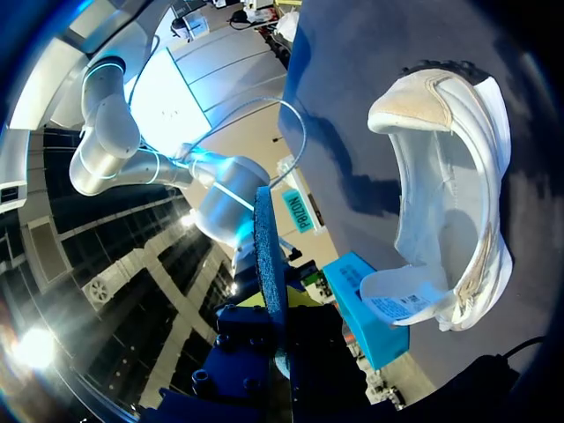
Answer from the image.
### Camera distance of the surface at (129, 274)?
About 3.251 m

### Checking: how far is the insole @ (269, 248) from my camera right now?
About 0.079 m

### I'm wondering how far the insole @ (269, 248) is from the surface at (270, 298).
About 0.022 m

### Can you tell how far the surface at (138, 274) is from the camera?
About 3.552 m

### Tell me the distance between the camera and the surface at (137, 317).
About 2.862 m

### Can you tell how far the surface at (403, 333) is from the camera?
About 0.376 m

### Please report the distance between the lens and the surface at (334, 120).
About 0.344 m

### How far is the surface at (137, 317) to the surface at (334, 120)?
About 4.976 m

